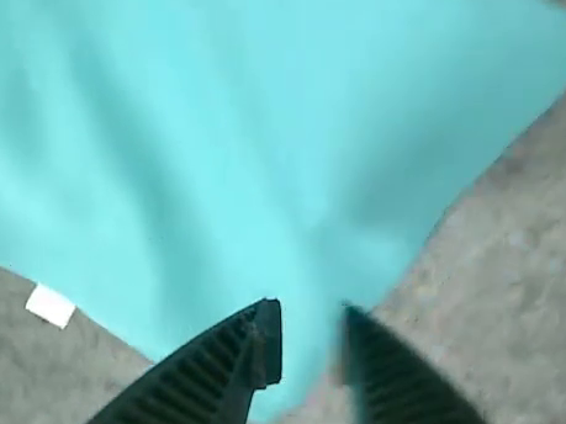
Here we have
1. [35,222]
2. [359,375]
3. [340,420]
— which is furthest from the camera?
[340,420]

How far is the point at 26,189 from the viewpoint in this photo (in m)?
0.18

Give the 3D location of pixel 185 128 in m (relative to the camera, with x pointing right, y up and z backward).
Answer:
(-0.029, 0.025, -0.168)

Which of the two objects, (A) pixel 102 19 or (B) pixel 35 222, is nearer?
(A) pixel 102 19

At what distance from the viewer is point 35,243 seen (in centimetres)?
18.9

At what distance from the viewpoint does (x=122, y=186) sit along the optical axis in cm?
17.8

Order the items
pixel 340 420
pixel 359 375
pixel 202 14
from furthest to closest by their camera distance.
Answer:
pixel 340 420 > pixel 202 14 > pixel 359 375

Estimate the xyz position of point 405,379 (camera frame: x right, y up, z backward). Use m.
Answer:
(0.023, -0.031, -0.102)

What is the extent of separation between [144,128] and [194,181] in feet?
0.07

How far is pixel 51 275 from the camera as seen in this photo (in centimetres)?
19.4

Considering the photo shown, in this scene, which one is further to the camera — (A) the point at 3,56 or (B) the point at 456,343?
(B) the point at 456,343

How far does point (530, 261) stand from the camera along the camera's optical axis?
17.7 centimetres

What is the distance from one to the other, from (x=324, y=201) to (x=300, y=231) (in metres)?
0.01

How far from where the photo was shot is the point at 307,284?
188mm

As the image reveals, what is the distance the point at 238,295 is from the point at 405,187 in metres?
0.07

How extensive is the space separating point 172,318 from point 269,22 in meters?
0.11

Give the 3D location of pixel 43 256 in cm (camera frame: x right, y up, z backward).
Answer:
(-8.0, -1.5, -19.1)

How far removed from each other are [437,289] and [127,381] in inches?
4.76

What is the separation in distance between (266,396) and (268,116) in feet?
0.36

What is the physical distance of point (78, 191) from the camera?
18.0cm

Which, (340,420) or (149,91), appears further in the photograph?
(340,420)

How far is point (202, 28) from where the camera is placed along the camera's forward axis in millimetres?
155

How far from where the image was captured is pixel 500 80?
15.3 cm
